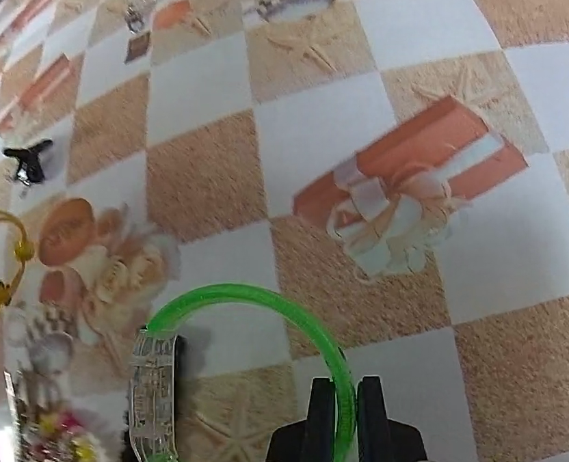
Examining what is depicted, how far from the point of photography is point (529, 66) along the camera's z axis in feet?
0.579

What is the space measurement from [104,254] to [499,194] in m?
0.200

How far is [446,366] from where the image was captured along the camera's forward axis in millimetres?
148

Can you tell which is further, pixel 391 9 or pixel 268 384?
pixel 391 9

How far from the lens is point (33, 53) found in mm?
332

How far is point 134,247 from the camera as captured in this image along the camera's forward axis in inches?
8.38

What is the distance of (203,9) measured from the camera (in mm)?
260

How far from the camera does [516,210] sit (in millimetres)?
158

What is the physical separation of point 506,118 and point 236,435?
18.9 cm

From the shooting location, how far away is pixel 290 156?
7.84 inches

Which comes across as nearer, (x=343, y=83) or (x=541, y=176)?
(x=541, y=176)

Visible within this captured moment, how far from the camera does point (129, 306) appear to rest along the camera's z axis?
0.203m

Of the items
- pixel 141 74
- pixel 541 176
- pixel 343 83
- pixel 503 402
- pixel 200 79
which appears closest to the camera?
pixel 503 402

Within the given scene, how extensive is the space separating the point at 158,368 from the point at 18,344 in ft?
0.517

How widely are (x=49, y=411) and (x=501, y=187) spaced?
26.5cm

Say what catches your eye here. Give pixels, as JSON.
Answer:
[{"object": "green bangle", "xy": [244, 299]}]

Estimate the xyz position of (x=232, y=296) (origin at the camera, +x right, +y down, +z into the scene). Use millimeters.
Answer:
(-17, 20, 132)

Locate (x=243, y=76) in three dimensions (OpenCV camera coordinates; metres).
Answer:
(-0.024, -0.087, 0.226)
